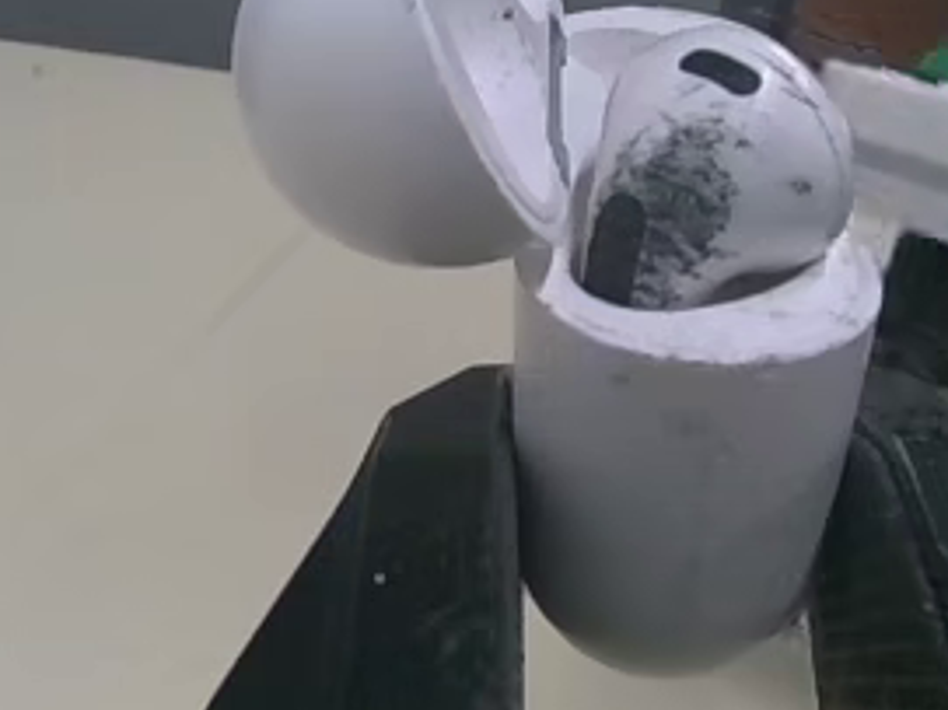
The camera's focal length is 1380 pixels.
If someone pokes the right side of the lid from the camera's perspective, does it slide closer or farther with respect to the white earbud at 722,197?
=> Farther
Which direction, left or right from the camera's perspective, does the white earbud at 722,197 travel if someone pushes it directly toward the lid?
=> Left
